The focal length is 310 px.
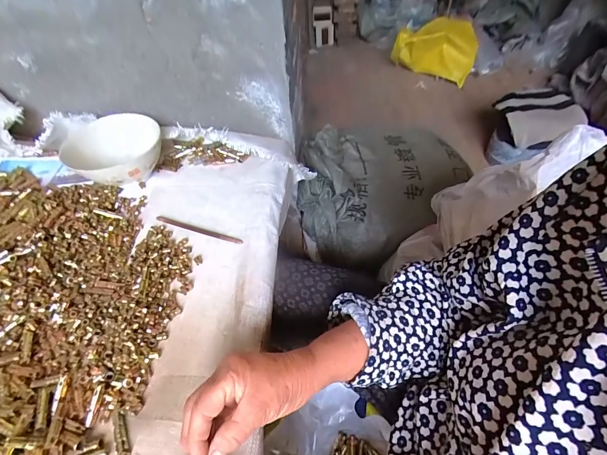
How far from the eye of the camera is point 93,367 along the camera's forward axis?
0.35 metres

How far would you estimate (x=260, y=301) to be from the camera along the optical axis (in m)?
0.39

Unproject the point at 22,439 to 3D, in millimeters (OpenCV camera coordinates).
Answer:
(-271, 205, 296)

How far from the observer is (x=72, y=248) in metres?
0.45

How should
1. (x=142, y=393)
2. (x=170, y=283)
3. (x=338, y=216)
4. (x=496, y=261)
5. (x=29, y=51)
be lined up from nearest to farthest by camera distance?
1. (x=496, y=261)
2. (x=142, y=393)
3. (x=170, y=283)
4. (x=29, y=51)
5. (x=338, y=216)

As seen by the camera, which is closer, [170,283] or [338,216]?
[170,283]

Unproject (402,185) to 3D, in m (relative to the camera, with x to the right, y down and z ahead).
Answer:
(0.267, -0.114, 0.827)

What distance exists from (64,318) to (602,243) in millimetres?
521

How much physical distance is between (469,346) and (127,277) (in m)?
0.42

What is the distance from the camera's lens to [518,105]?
149.7 centimetres

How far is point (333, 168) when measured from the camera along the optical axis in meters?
0.76

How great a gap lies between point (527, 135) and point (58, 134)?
1.80 meters

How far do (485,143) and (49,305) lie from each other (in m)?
2.09

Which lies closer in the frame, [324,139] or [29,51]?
[29,51]

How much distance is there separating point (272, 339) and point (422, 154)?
712 millimetres

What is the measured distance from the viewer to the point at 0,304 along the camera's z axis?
15.79 inches

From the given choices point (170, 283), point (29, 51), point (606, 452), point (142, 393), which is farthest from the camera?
point (29, 51)

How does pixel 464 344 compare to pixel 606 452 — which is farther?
pixel 464 344

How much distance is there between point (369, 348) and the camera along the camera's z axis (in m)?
0.30

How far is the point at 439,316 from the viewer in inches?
12.89

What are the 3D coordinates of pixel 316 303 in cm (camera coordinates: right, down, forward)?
(1.7, 9.8, 39.7)

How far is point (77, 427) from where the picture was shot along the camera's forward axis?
316 millimetres

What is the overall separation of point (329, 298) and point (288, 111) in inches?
13.88
